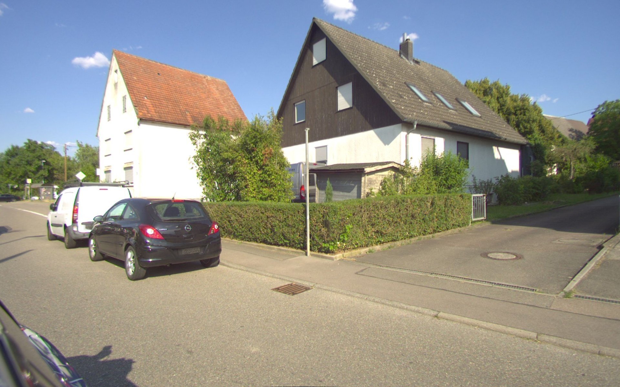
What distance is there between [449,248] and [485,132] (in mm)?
11783

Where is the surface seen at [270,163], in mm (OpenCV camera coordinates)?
(-1037, -828, 9556)

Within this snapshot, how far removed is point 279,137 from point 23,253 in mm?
7461

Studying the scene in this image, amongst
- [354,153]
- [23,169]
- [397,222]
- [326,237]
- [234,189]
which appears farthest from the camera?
[23,169]

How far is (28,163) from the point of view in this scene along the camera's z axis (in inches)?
2711

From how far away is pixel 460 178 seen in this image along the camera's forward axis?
476 inches

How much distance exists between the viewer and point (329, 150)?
16.7 meters

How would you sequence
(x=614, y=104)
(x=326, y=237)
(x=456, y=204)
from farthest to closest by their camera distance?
(x=614, y=104) > (x=456, y=204) > (x=326, y=237)

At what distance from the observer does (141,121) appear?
2337 centimetres

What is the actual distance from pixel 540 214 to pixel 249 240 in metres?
12.1

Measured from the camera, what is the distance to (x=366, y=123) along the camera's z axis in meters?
14.6

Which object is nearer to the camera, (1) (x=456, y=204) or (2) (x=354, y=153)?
(1) (x=456, y=204)

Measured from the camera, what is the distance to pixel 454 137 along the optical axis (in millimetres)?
15622

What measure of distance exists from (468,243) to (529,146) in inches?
696

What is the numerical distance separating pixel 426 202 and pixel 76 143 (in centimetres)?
9368

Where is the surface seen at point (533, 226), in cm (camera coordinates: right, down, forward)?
(718, 104, 1012)

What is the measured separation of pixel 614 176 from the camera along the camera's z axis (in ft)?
83.8

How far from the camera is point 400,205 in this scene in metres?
8.28

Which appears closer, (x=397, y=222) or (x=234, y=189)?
(x=397, y=222)

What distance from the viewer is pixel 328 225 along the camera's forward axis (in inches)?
289

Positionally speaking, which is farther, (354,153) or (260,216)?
(354,153)

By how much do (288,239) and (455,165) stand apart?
756 cm

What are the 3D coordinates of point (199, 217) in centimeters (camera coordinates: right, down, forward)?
(-206, 47, 628)
